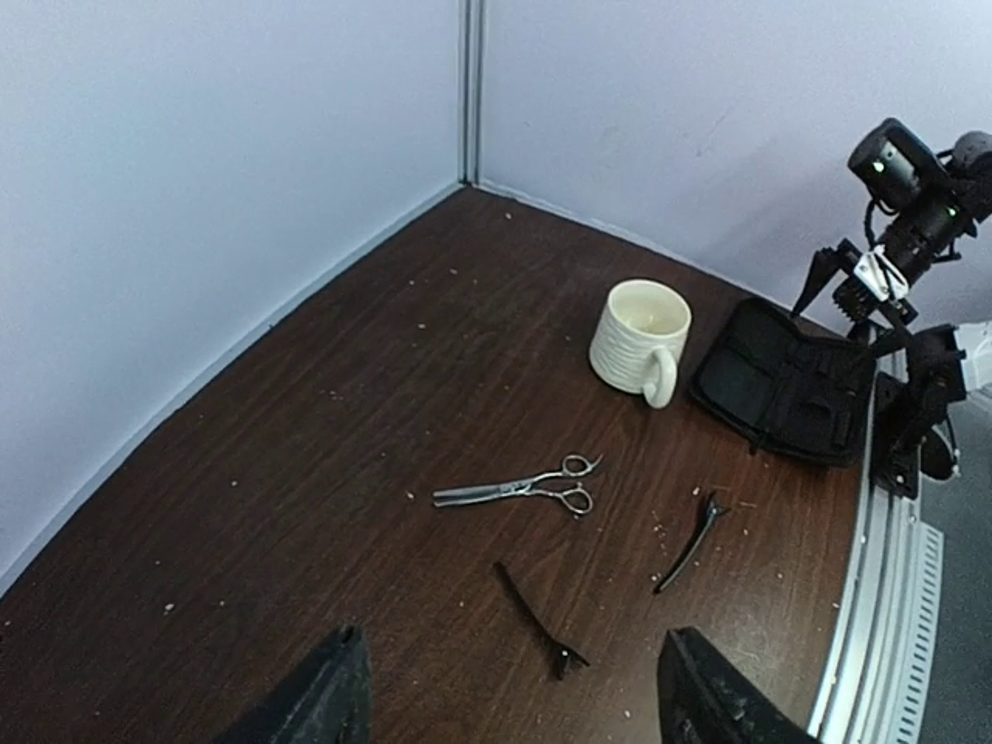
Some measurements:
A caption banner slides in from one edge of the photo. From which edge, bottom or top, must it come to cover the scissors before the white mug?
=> bottom
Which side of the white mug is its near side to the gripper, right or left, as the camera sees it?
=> left
